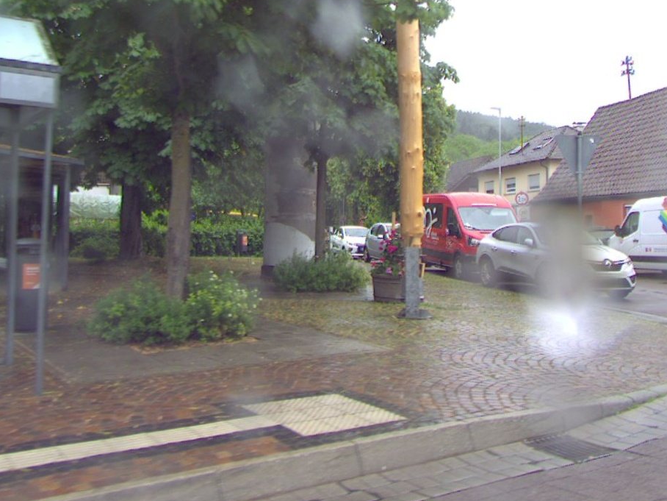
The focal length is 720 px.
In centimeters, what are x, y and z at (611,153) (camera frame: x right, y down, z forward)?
(1276, -436, 3447)

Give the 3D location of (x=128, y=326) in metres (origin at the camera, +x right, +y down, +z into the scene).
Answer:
(-2.36, 0.83, 8.18)

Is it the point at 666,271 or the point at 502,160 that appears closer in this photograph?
the point at 666,271

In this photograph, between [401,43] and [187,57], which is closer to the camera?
[187,57]

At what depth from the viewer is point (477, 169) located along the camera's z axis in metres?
63.9

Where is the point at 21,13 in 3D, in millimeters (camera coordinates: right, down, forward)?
(-2737, -1986, 6029)

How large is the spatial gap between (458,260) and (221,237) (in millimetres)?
9664

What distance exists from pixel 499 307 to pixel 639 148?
23659 mm

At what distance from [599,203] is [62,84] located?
23.8 metres

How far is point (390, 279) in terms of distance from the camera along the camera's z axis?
13.3m

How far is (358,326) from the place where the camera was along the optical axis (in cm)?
930

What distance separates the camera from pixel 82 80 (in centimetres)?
1804

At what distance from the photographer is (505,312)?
1139 centimetres

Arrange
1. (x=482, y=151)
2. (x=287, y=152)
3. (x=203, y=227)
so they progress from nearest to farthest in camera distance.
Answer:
(x=287, y=152) → (x=203, y=227) → (x=482, y=151)

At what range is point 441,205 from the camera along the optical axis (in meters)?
21.8

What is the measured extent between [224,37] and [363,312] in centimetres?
507

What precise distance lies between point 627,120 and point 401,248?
28.2 metres

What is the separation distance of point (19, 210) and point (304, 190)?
6639 mm

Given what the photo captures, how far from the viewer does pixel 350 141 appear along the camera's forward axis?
1612cm

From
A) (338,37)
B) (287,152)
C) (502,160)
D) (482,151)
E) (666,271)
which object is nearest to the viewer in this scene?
(338,37)

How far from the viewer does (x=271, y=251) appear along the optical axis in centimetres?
1753

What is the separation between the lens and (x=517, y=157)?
190ft
